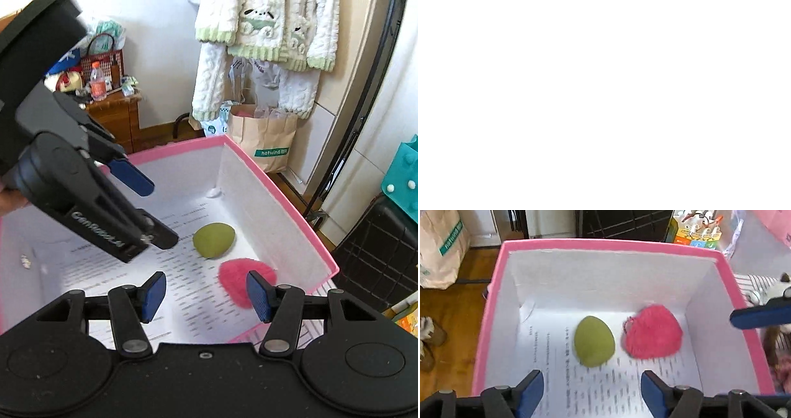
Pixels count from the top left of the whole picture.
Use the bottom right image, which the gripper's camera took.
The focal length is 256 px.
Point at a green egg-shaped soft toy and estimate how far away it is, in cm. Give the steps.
Position in the image: (594, 341)
Edges: (581, 320), (603, 363)
Span in the image = sqrt((603 - 581)**2 + (363 - 320)**2) = 48 px
Physical span ~ 4.9 cm
Depth = focal length * physical span / span in the image = 256 * 4.9 / 48 = 26.1 cm
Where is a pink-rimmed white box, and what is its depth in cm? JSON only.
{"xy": [492, 297], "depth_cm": 17.7}
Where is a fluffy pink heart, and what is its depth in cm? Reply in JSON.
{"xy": [653, 332], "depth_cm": 25.4}
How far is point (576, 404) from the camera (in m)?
0.241
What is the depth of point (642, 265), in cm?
23.2
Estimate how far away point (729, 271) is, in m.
0.209
